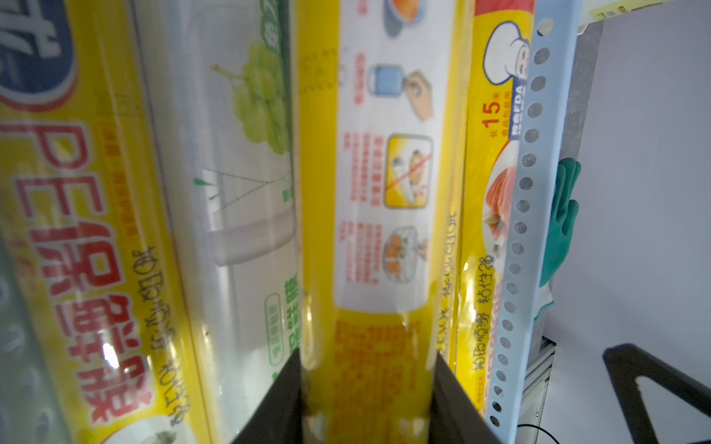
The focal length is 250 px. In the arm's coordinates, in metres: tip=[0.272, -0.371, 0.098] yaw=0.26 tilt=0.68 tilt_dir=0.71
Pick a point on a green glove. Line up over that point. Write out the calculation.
Green glove: at (564, 210)
Where the gripper would land: (315, 316)
Error right in the picture ≈ 0.387 m
Error up in the picture ≈ 0.012 m
Picture right, in the arm's axes = (cos(yaw), sin(yaw)) = (cos(0.26), sin(0.26)) = (0.966, 0.257)
Picture up, in the arm's axes = (-sin(yaw), cos(yaw)) = (-0.257, 0.966)
Move = error right * picture right + error up * picture up = 0.387 * (0.966, 0.257) + 0.012 * (-0.257, 0.966) = (0.371, 0.111) m
Target = tip + move = (0.272, -0.371) + (0.371, 0.111) = (0.643, -0.260) m
Distance to move = sqrt(0.371^2 + 0.111^2) = 0.387 m
Lined up before the move (within 0.02 m)? 0.387 >= 0.02, so no
